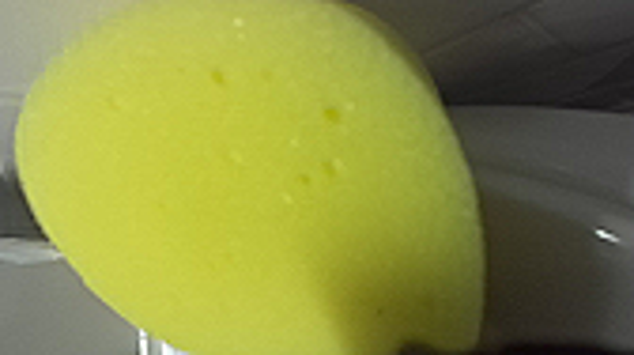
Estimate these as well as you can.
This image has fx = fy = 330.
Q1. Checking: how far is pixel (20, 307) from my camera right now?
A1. 31.5 centimetres

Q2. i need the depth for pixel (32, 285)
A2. 32.2 centimetres

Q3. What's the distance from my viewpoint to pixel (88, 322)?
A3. 33.6 centimetres

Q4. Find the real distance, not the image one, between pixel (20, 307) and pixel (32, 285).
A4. 2.2 centimetres

